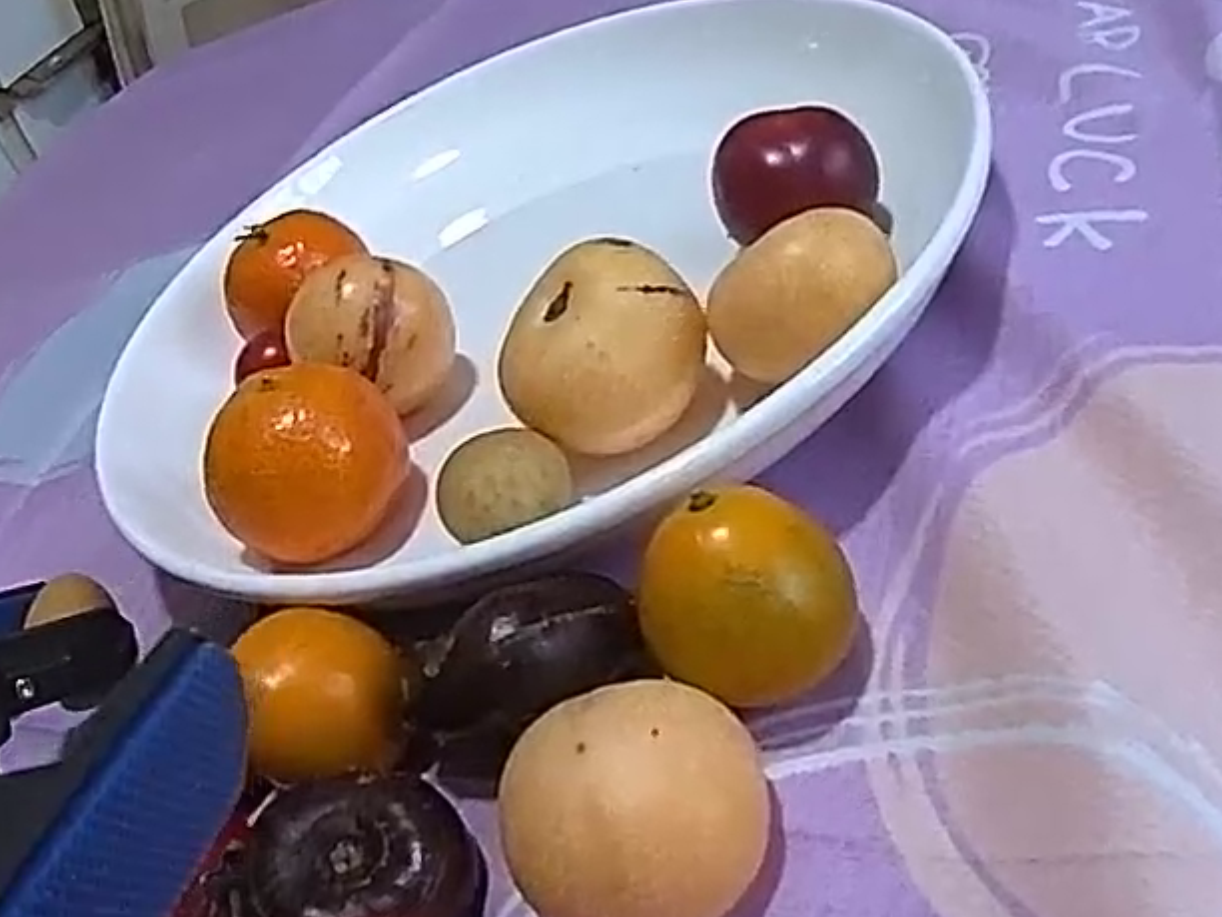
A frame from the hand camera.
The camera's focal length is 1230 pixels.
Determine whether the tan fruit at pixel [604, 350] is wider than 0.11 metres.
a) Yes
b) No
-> b)
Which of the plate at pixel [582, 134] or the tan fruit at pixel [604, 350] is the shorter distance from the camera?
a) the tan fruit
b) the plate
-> a)
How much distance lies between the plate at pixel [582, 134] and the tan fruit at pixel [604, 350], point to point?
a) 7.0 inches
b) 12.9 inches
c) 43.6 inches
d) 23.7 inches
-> a)
